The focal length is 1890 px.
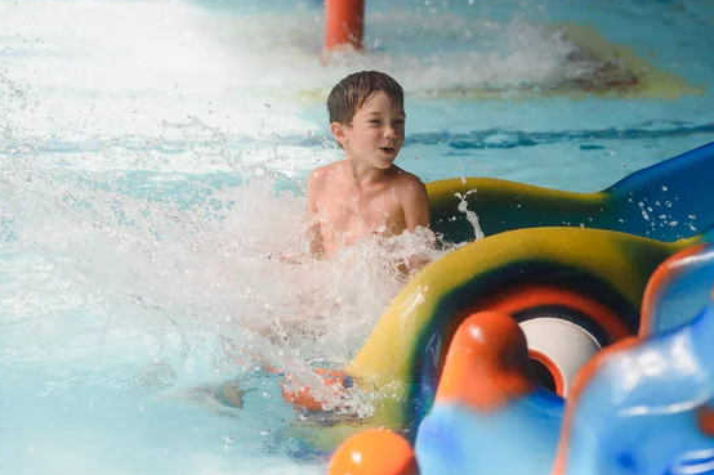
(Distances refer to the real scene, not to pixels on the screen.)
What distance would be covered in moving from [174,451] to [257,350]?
30 centimetres

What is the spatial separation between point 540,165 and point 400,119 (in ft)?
12.3

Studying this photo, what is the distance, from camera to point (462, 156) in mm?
8148

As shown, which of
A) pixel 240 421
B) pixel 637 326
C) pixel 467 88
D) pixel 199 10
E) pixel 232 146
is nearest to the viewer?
pixel 637 326

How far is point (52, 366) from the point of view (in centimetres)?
430

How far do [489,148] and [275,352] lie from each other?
4765 mm

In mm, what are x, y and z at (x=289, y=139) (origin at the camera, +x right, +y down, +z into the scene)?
(-307, -444, 8590)

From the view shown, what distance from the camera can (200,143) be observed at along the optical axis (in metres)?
8.58

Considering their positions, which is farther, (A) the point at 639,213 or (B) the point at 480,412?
(A) the point at 639,213

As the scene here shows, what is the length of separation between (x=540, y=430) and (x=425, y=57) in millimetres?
9216

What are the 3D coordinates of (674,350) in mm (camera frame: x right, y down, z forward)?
(330, 118, 1967)

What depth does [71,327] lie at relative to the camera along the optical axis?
4.69 metres

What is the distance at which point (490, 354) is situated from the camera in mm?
2369

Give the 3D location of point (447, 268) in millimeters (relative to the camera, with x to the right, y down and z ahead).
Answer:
(151, 51, 3141)

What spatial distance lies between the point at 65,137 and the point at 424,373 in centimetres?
577

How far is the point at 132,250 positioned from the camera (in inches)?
164

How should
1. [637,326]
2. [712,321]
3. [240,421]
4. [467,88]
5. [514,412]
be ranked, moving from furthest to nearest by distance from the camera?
[467,88], [240,421], [637,326], [514,412], [712,321]

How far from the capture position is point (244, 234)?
4.79 m

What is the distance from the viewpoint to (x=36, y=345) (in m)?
4.50

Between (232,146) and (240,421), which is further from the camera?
(232,146)

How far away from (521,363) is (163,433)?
1.50m

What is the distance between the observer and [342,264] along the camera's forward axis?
4264 mm

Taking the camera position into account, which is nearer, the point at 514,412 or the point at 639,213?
the point at 514,412
